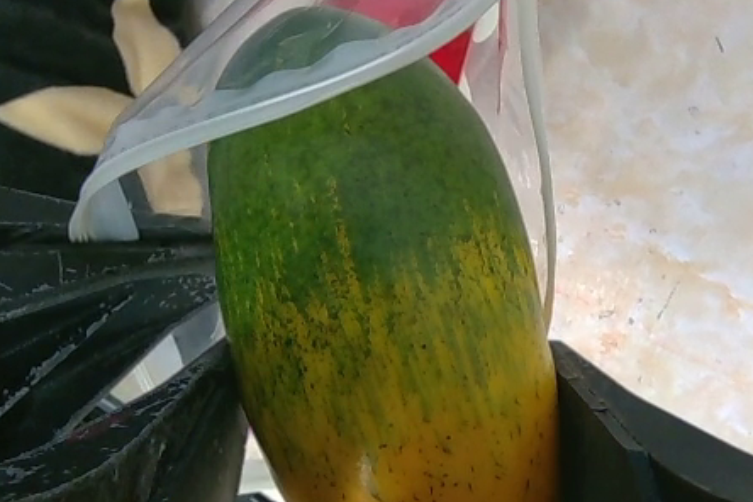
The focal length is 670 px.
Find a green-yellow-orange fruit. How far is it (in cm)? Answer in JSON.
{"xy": [379, 290], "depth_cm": 10.1}
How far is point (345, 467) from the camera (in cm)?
10.2
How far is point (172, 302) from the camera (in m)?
0.159
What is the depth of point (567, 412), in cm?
11.8
